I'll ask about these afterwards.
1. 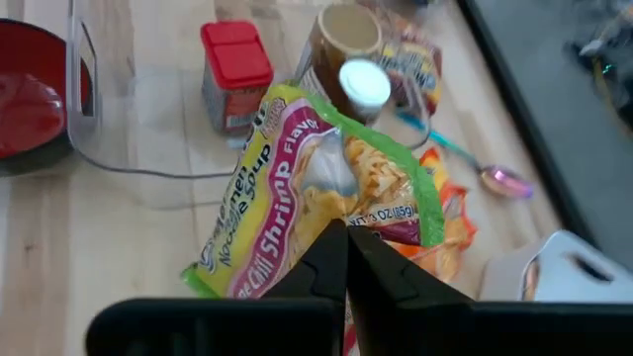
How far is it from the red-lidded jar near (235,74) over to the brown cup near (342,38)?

9.3 centimetres.

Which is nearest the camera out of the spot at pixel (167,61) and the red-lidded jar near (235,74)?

The red-lidded jar near (235,74).

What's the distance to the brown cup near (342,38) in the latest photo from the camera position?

26.6 centimetres.

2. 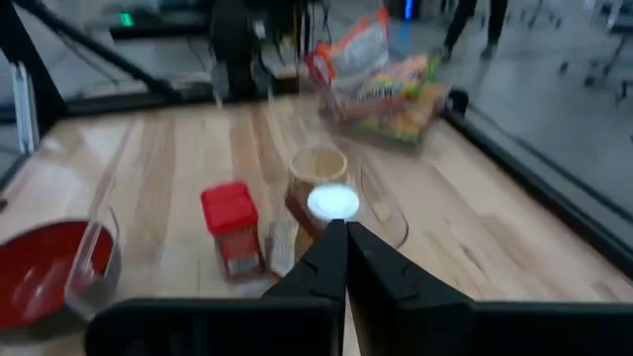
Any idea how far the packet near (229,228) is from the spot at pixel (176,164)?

27.1 centimetres.

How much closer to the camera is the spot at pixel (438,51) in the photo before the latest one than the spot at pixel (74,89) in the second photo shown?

24.8 centimetres.

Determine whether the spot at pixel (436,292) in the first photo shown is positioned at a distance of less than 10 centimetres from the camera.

Yes.

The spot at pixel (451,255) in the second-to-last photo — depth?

31.3 centimetres.

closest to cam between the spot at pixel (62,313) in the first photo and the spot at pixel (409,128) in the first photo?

The spot at pixel (62,313) in the first photo.

